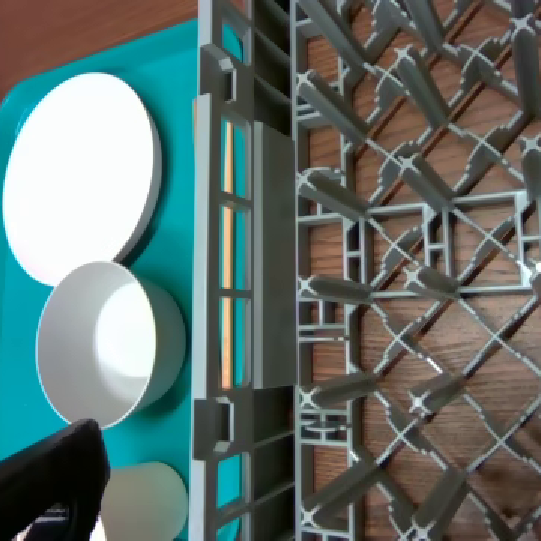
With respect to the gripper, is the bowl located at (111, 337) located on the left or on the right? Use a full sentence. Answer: Relative to the end effector, the bowl located at (111, 337) falls on the left.
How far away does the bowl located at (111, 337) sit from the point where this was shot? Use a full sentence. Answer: Judging by eye, the bowl located at (111, 337) is 0.396 metres from the camera.
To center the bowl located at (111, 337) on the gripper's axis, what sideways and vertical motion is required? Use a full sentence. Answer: The gripper should go 0.185 metres to the left and 0.144 metres down.
